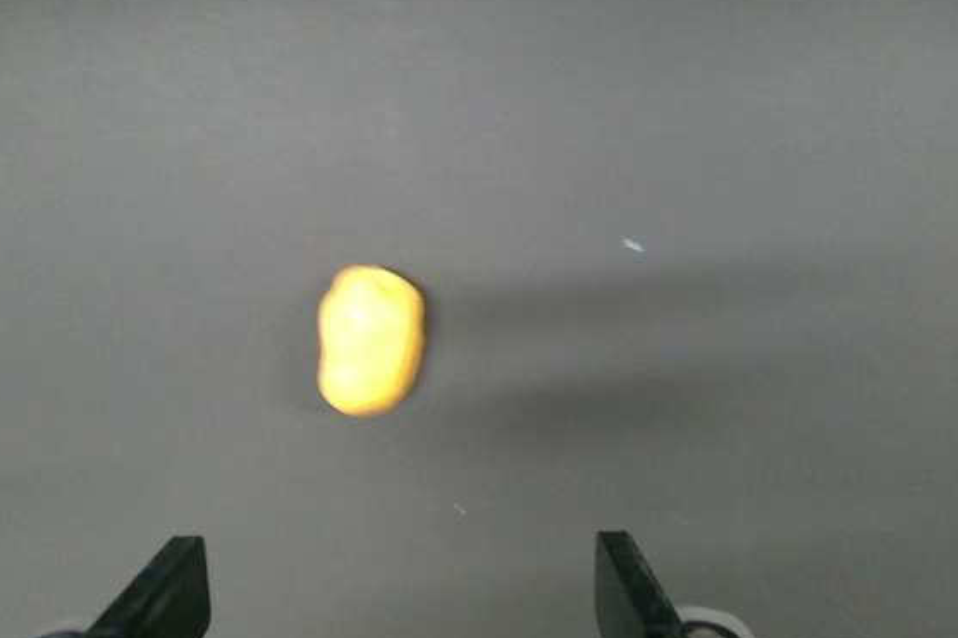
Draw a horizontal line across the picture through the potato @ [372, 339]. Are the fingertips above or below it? The fingertips appear below the potato @ [372, 339] in the picture.
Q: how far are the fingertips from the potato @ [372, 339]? About 244 mm straight-line.
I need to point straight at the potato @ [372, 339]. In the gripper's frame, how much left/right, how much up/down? The gripper should go 34 mm to the left and 33 mm up.
